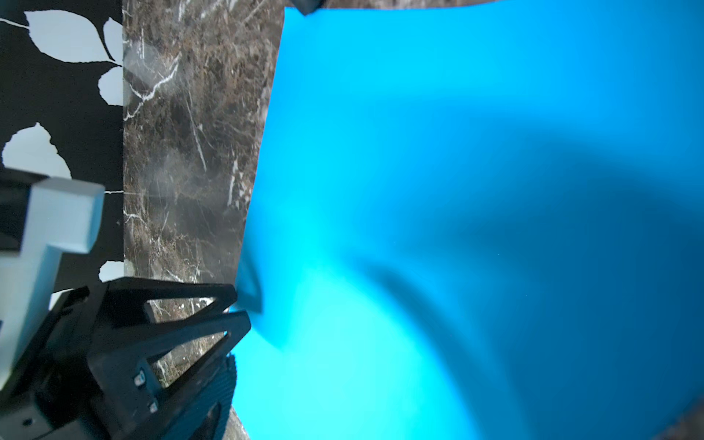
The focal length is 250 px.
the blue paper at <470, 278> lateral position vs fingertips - Right 47 mm
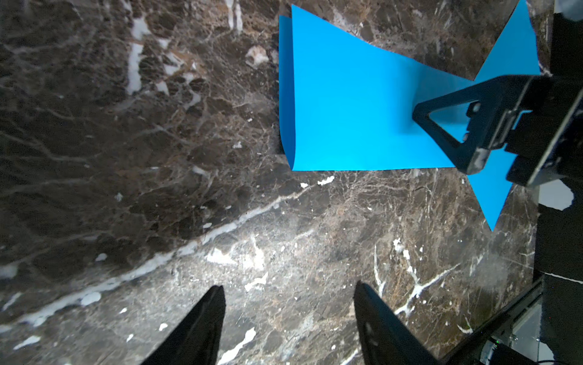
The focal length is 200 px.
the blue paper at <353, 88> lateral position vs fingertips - Right 58 mm
